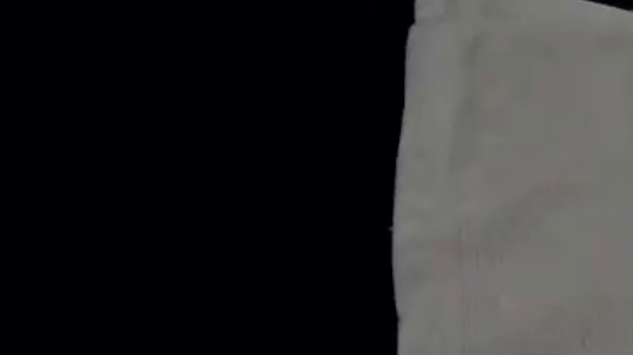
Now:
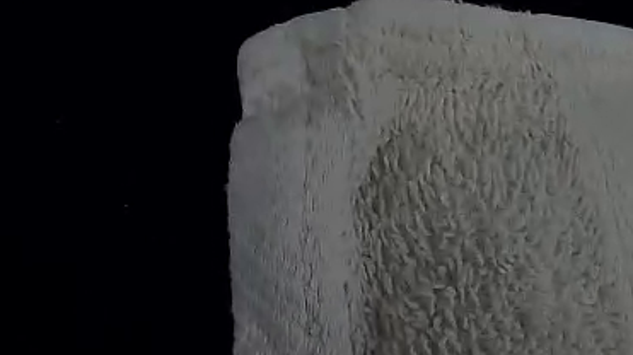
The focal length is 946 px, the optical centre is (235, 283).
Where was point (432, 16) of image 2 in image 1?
out of view
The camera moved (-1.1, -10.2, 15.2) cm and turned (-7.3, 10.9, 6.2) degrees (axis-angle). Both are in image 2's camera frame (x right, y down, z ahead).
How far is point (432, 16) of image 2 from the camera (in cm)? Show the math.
Match in image 1: out of view, so can't triangulate
Estimated depth ≈ 14.8 cm
